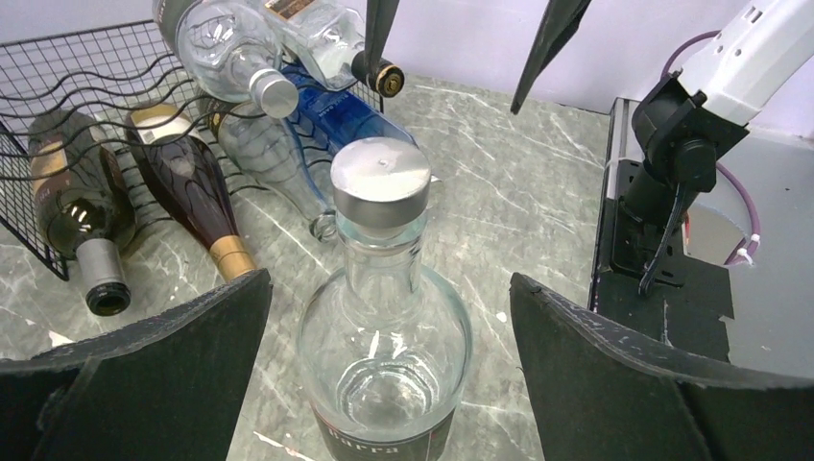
If the two objects switched spots, which would shift left in the camera's view, the gold cap located at (229,254) or the silver cap located at (380,167)?
The silver cap
In OpenGL-style texture coordinates with v = 0 at the bottom of the image, which has the greater v, the gold cap located at (229,254) or the silver cap located at (380,167)?
The silver cap
Held up as a printed transparency and seen from its reverse side, which side of the silver cap located at (380,167) would the gold cap located at (229,254) be on, right or left?
Right
For a time-of-flight sensor at the lens, would the gold cap located at (229,254) or the silver cap located at (380,167) return its echo later? Answer the silver cap located at (380,167) or the gold cap located at (229,254).
The gold cap
